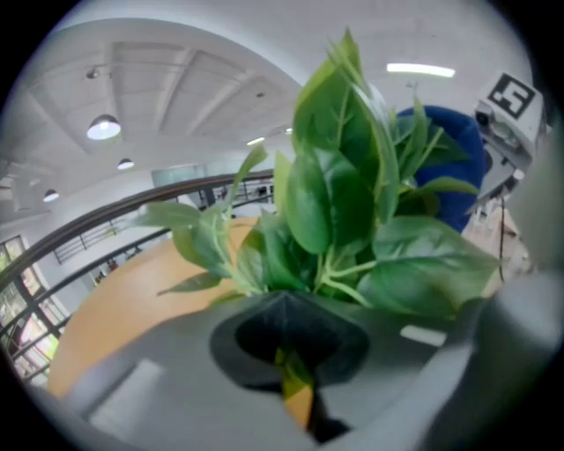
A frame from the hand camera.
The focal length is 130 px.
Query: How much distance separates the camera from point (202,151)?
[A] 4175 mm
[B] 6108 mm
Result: A
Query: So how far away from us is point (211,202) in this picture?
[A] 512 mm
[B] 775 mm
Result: B
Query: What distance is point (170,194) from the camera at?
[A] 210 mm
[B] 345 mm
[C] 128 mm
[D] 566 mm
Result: D
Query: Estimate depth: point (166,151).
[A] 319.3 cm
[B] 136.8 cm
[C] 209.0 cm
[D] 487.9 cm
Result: A
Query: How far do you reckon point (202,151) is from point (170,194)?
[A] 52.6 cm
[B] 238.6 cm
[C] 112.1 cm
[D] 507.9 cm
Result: D
